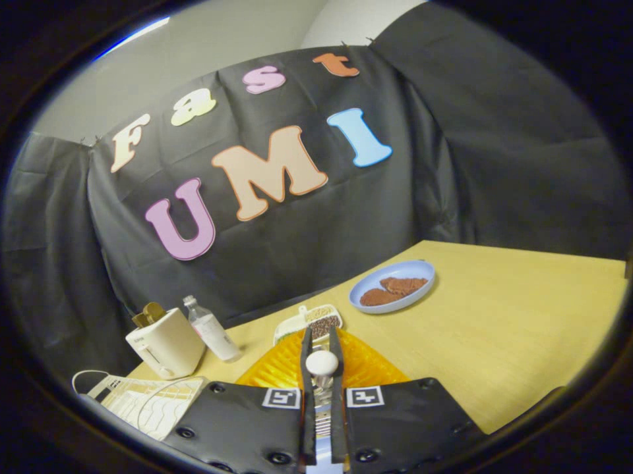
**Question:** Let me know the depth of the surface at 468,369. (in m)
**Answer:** approx. 0.154m

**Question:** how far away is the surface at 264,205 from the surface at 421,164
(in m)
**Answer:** approx. 0.620m

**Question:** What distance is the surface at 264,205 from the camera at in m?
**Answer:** approx. 0.745m

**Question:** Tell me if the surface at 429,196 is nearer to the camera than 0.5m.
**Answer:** no

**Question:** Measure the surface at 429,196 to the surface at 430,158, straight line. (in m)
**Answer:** approx. 0.178m

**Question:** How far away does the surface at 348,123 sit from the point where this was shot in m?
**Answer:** approx. 0.724m

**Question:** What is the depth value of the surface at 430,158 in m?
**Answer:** approx. 0.714m

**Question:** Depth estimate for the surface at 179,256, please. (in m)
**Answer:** approx. 0.731m

